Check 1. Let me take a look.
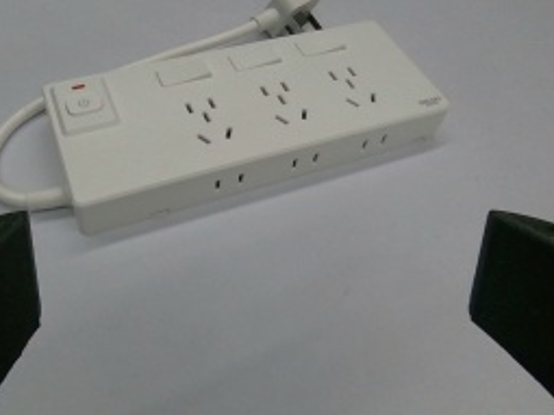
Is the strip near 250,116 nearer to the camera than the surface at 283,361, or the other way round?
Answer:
surface at 283,361
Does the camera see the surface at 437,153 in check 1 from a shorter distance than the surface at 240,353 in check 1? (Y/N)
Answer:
N
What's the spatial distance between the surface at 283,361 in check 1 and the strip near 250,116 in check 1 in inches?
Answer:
5.0
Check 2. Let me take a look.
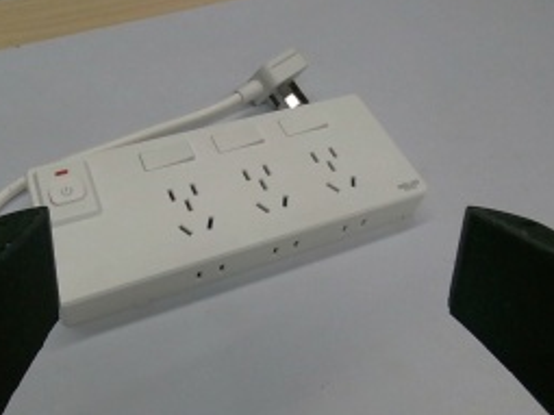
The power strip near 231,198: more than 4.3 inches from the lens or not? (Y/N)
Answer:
Y
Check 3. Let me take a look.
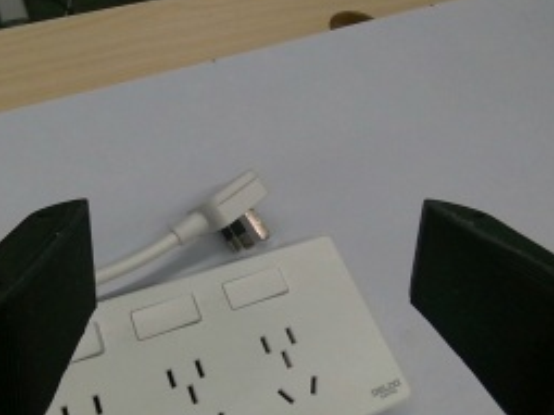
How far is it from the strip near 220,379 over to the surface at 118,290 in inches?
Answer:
2.9
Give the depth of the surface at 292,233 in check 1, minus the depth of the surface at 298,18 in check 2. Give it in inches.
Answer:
-6.4
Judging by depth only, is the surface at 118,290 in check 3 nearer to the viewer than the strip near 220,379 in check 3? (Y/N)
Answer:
N
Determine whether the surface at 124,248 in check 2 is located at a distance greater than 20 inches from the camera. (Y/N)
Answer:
N
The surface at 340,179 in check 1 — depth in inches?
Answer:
10.6
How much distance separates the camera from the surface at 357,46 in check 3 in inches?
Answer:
14.4
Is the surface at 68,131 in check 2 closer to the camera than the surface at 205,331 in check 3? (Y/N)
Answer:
N
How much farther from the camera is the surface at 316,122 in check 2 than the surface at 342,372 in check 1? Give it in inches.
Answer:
3.6
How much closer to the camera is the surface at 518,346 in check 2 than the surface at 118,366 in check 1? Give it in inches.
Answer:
4.1
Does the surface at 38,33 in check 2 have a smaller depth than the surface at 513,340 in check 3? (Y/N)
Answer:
N
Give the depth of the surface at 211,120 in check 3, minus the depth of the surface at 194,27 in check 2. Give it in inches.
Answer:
-3.0
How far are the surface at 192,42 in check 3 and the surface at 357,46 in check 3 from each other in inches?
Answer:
4.9
